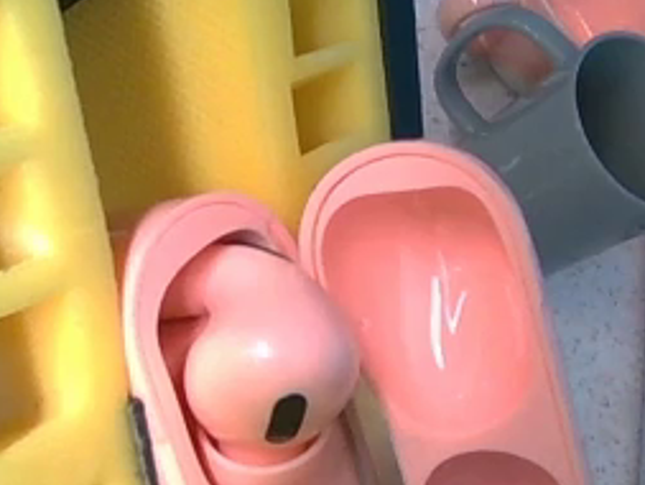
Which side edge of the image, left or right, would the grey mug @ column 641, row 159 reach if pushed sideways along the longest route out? left
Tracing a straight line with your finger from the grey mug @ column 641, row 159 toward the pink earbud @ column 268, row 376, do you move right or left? left
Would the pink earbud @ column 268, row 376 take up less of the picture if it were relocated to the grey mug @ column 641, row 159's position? yes
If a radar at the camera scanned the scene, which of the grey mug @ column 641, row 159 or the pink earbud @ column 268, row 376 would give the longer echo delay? the grey mug
